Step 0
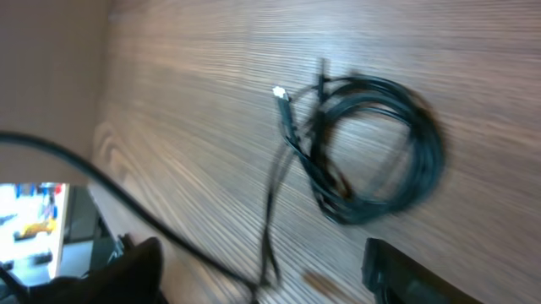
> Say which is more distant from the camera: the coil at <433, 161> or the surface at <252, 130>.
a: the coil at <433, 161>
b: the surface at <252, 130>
b
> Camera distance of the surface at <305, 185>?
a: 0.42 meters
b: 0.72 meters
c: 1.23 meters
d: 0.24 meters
d
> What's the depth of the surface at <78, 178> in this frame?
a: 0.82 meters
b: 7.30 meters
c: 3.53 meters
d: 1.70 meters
a
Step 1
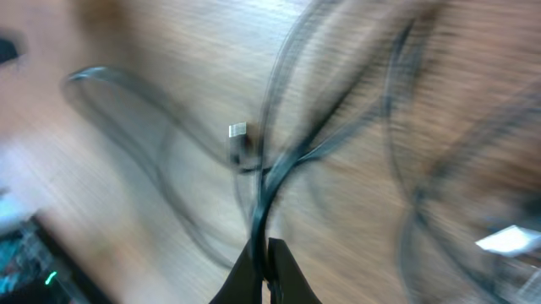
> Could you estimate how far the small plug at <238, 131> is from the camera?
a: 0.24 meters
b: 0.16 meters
b
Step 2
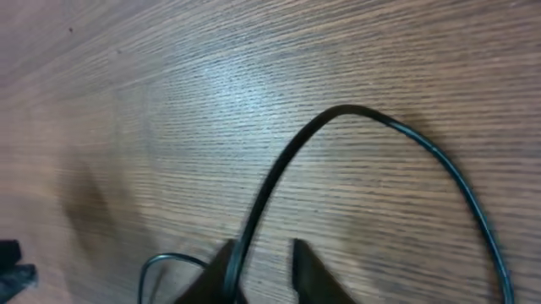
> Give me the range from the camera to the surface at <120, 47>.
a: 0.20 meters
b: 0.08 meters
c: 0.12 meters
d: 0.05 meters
a
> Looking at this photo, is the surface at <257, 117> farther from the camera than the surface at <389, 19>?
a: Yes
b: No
a
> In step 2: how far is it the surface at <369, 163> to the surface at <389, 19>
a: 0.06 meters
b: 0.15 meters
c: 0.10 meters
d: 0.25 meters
a
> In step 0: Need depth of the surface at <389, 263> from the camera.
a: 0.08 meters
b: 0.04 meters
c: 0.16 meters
a
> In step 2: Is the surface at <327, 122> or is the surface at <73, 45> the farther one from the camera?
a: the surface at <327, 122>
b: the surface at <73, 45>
b
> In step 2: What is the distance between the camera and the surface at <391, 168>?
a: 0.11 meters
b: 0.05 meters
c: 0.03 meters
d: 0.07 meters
a
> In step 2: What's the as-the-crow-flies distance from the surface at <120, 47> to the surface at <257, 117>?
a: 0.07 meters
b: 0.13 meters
b
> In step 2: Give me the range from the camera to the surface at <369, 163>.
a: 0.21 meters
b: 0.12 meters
b
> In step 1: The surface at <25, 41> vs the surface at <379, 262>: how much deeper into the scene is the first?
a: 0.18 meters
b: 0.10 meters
a
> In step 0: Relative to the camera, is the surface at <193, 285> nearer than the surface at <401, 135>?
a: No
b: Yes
a
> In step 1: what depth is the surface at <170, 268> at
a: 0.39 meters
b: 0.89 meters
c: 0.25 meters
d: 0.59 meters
c
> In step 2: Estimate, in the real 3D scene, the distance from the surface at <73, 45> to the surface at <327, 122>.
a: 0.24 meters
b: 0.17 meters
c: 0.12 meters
a
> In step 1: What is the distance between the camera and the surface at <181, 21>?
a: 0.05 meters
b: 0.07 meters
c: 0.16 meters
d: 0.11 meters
c
